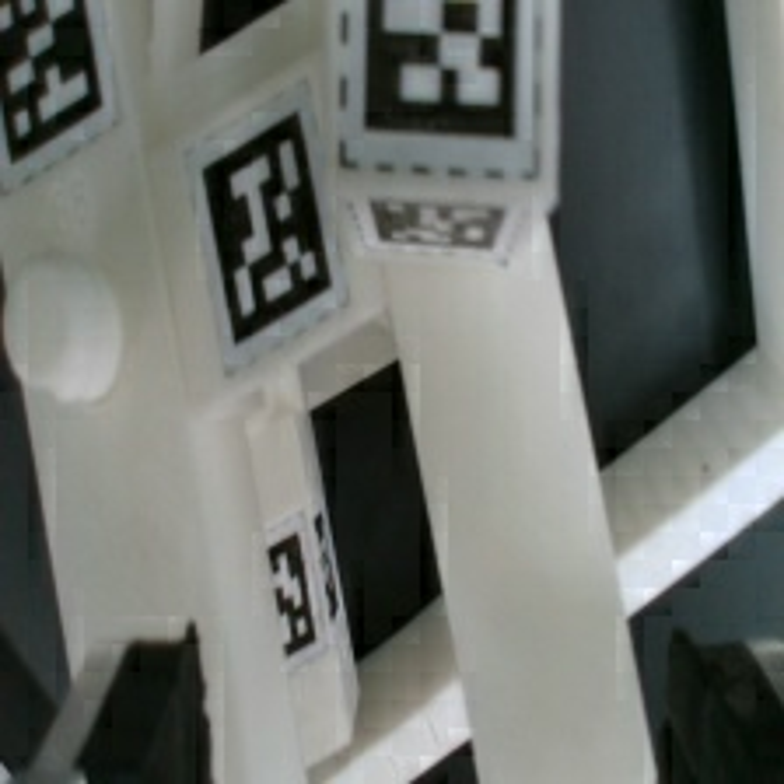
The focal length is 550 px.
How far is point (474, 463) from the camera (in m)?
0.102
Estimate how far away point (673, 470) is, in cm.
23.1
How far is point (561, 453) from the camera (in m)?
0.100
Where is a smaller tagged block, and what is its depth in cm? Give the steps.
Pixel: (274, 267)
Edges: (204, 239), (324, 216)
Apparent size = sqrt((324 - 204)**2 + (239 - 216)**2) = 122 px
Physical size ~ 2.3 cm
Distance = focal length * physical size / apparent size = 550 * 2.3 / 122 = 10.4 cm
